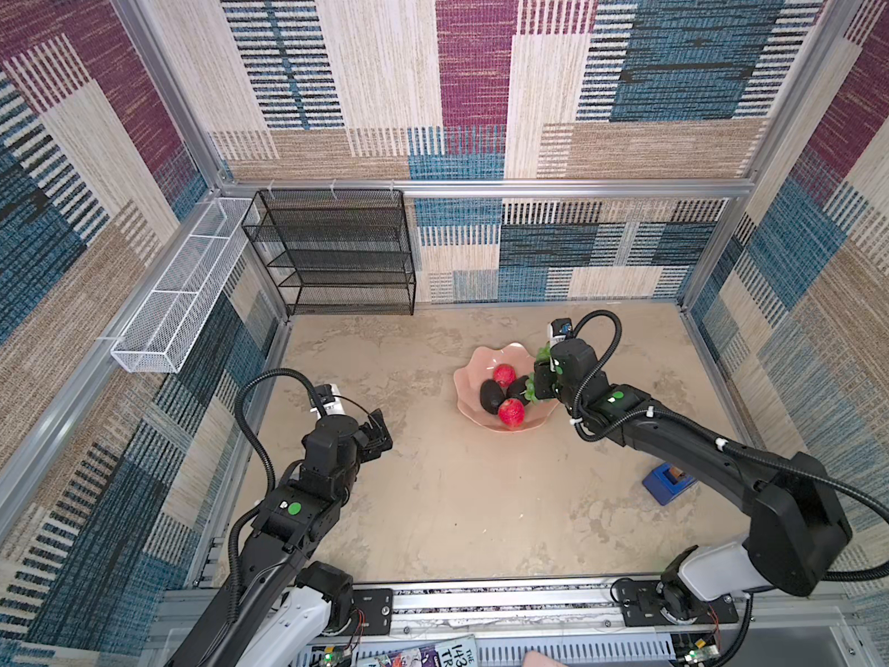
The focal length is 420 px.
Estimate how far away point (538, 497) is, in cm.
87.8
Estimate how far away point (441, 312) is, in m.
1.222
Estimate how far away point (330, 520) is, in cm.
54.3
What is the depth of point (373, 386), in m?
1.057
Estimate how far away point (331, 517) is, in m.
0.542
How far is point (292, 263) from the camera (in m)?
1.109
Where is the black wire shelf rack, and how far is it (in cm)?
(324, 257), 114.1 cm
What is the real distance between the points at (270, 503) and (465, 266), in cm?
81.1
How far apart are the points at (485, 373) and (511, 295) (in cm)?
32.2
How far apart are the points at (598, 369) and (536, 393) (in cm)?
16.9
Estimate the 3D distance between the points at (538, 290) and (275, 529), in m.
0.942
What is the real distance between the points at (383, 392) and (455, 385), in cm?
19.3
